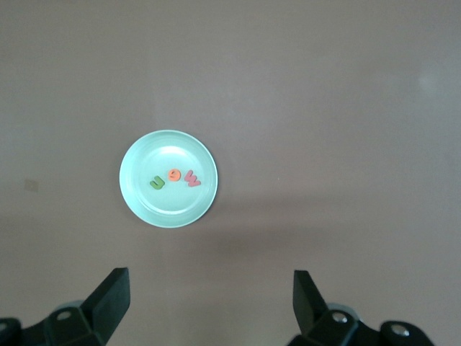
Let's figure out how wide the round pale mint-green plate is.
0.197 m
